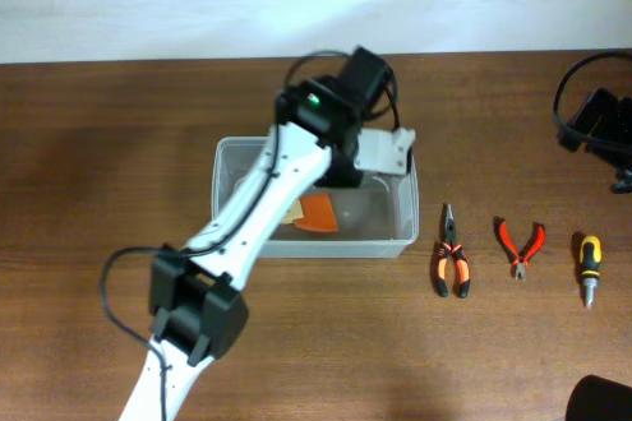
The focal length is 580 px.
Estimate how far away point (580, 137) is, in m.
0.620
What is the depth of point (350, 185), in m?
0.768
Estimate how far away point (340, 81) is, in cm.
65.5
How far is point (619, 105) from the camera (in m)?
0.592
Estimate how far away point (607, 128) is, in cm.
59.3
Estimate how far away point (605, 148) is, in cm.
59.5
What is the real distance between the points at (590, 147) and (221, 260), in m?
0.392
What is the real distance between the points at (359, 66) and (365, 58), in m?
0.012
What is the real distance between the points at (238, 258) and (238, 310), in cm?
5.4
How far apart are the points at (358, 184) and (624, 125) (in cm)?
30.7
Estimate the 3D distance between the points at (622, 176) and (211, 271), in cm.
43.9
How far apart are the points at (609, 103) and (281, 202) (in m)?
0.363
